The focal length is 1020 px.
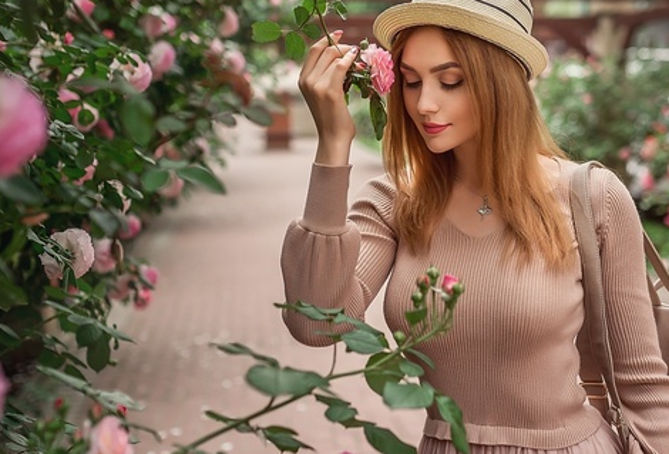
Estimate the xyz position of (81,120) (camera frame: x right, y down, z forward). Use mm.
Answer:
(-519, -220, 2120)

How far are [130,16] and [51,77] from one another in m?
0.92

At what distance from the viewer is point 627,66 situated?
13013 millimetres

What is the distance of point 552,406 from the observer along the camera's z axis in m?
1.90

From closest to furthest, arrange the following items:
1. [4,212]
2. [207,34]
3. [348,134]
[4,212]
[348,134]
[207,34]

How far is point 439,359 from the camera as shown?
6.33ft

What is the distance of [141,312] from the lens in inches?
332

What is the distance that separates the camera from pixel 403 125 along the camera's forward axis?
6.60 ft

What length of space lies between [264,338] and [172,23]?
4225 millimetres

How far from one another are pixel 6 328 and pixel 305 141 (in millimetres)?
32590

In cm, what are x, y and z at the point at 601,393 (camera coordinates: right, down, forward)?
(55, 34, 209)

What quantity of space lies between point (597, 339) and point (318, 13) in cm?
82

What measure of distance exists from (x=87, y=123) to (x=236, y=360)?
16.3 ft

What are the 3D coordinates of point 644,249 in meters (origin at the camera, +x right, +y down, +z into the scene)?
(0.60, 0.04, 1.97)

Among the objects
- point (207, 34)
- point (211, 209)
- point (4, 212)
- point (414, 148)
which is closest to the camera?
point (4, 212)

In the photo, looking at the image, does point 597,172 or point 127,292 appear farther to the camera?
point 127,292

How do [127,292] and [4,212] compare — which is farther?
[127,292]

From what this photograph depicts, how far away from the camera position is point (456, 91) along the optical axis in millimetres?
1876

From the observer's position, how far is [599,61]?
13286 mm

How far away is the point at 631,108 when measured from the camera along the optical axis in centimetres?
1221

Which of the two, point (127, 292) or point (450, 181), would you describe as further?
point (127, 292)

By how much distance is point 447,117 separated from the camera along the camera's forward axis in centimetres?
187

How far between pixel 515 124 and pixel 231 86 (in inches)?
86.1
